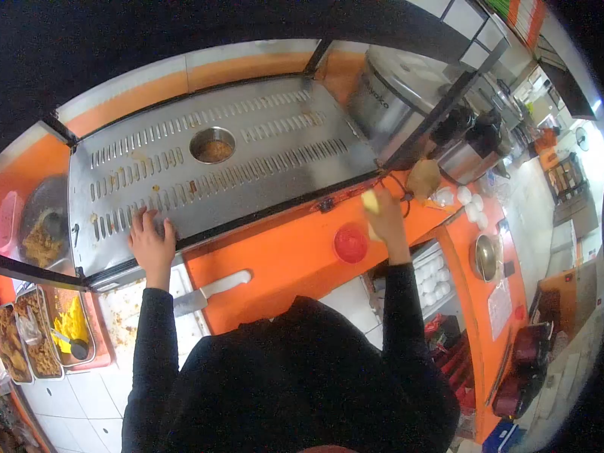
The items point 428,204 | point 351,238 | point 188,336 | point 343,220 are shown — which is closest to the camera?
point 188,336

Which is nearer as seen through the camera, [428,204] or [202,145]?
[202,145]

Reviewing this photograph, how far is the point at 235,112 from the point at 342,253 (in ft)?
1.63

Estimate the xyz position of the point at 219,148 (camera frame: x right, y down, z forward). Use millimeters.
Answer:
(-201, -196, 529)

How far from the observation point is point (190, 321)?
19.58 inches

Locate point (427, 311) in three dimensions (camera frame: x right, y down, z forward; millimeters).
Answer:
(769, 495, 1179)

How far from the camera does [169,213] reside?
0.45 meters

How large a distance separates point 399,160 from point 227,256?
0.57 m

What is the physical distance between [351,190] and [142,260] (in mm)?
538

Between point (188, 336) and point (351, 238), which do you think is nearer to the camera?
point (188, 336)

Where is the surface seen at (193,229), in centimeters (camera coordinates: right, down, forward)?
(-23.5, 0.7, 46.6)

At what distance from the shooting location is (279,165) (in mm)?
558

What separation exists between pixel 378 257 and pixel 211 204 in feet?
1.53

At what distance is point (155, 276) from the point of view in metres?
0.37

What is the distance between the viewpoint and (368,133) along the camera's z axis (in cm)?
69.1

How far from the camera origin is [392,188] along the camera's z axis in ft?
2.64

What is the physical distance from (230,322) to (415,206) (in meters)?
0.74

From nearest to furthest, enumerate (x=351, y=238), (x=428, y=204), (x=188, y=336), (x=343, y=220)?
(x=188, y=336)
(x=351, y=238)
(x=343, y=220)
(x=428, y=204)

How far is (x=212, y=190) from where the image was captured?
1.622 ft

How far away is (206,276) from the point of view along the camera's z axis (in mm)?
549

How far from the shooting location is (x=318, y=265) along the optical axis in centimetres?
64.1

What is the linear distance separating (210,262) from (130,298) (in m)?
0.25

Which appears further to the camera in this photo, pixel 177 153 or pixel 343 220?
pixel 343 220
